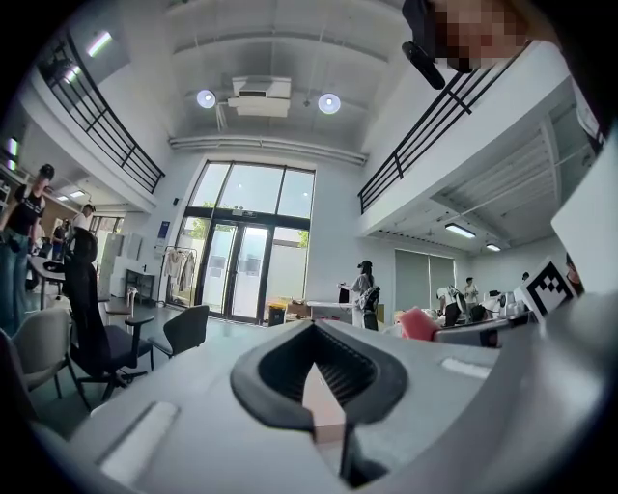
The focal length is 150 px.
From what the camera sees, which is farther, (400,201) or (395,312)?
(395,312)

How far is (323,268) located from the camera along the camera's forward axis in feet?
10.41

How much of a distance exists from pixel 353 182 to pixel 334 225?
1.49 m

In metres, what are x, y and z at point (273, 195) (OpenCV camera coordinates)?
(-0.959, -1.421, 3.644)

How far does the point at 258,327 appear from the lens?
9.085ft

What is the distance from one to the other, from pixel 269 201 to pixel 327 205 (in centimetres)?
148.1

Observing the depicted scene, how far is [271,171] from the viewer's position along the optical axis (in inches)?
150.04

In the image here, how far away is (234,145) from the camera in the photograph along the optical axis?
332.8 centimetres

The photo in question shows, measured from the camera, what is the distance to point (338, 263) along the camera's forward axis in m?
3.24

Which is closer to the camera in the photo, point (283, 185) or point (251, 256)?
point (251, 256)

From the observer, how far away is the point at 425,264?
3.72 meters

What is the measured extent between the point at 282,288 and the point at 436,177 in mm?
3353

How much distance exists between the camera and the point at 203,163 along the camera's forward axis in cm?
336.7

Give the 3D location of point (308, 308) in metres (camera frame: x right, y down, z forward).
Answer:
(-0.035, 1.088, 2.597)

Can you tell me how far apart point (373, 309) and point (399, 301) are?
1.77 m

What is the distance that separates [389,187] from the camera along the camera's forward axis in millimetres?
2573

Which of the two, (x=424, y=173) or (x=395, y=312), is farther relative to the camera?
(x=395, y=312)

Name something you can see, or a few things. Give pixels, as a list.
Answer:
- cloth (416, 322)
